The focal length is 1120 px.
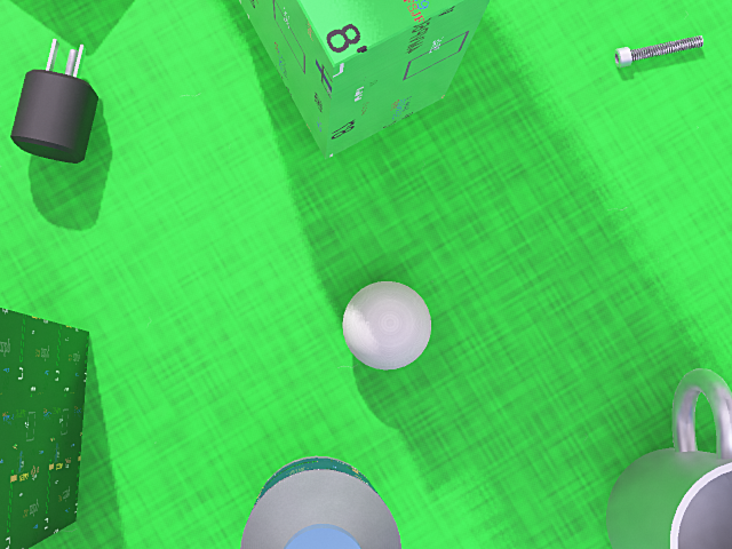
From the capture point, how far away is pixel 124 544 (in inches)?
20.39

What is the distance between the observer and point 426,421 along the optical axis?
20.92 inches

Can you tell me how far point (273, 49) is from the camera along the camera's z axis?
0.52 metres

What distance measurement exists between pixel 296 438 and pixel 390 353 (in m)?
0.07

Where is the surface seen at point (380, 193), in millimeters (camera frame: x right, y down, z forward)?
(7, -39, 541)

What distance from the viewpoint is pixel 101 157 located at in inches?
21.09

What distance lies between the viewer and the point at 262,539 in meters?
0.41

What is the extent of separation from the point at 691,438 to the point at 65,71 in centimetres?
33.4

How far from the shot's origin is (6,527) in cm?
39.3

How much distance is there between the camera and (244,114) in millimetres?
542

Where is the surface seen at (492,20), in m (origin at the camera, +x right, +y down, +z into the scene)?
(0.062, -0.125, 0.553)

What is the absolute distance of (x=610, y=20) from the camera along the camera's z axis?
55.6 centimetres

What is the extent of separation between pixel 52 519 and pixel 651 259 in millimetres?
301

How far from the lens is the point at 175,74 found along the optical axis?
542mm

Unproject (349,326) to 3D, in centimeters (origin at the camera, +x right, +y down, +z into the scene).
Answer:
(-0.7, 2.3, 50.4)

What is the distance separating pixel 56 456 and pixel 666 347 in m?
0.29

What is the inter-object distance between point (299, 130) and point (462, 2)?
16.5 centimetres

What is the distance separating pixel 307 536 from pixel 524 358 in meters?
0.19
